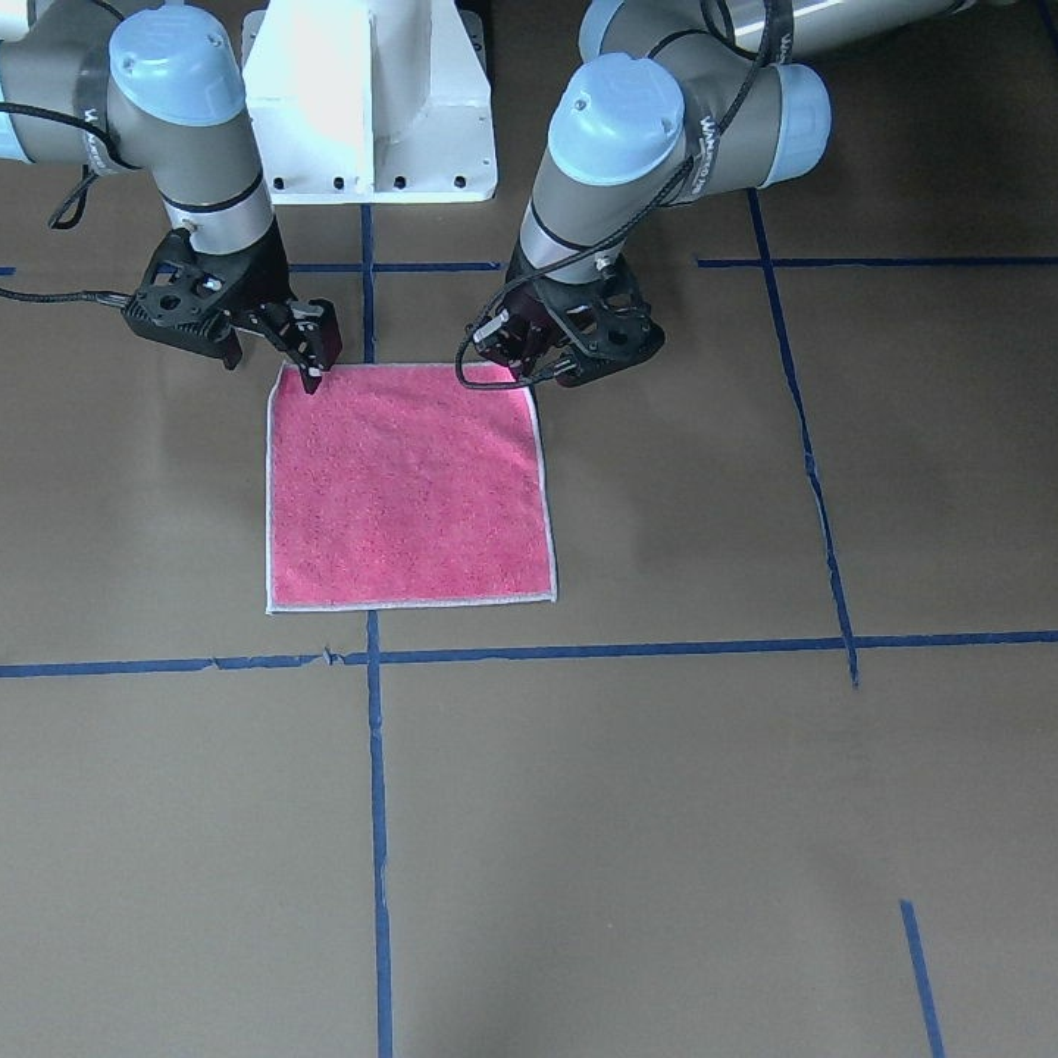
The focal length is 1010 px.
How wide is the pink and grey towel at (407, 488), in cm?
24.9
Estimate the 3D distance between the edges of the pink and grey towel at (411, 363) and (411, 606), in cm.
23.7
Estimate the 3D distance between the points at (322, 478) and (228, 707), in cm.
21.7
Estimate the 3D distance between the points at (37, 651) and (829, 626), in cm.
66.1
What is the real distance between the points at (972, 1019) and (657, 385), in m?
0.572
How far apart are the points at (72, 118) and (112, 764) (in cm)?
46.7
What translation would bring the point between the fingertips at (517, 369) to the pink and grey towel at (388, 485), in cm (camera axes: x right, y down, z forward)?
-11.7, 10.8, -3.4
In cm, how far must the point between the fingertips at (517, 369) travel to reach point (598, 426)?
9.1
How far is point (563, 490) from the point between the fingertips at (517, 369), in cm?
12.0
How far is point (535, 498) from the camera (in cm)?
89.8
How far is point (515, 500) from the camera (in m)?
0.897
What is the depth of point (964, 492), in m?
0.922
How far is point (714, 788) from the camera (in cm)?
80.2
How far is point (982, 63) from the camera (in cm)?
115.0
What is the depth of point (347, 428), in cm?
92.5
